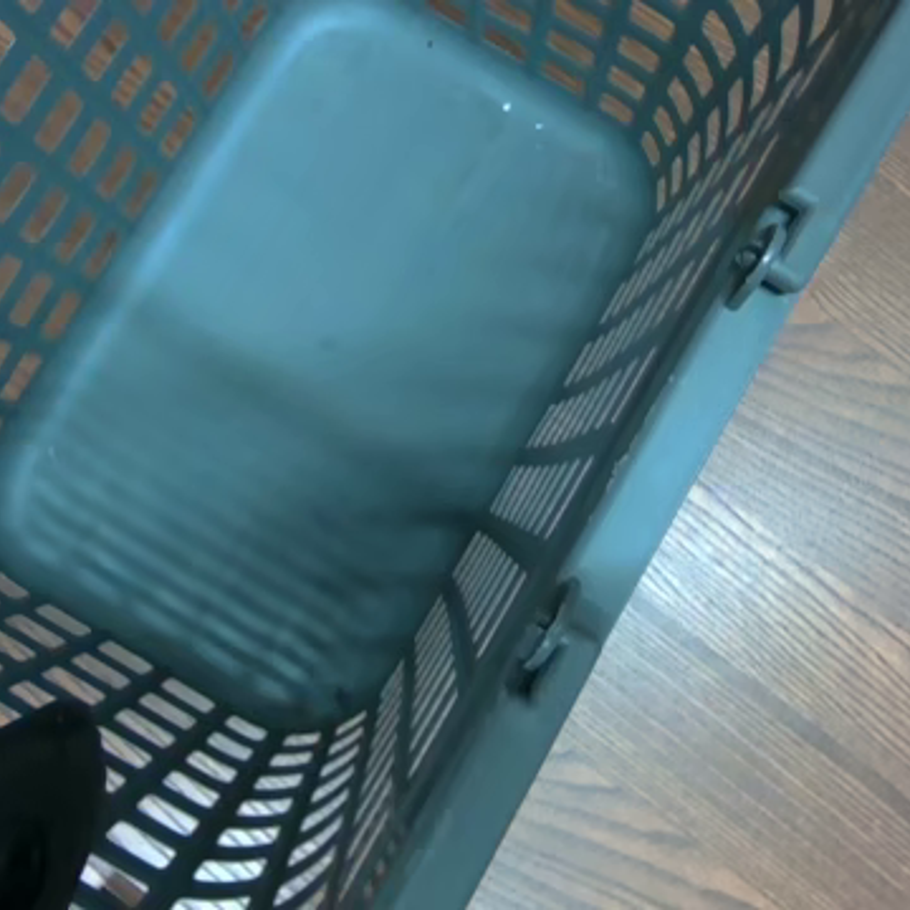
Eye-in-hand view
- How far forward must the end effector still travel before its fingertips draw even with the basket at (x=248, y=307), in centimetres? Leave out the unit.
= 35.7
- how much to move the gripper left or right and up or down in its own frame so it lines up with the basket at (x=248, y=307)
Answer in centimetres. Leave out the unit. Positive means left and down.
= [14.5, 4.8]
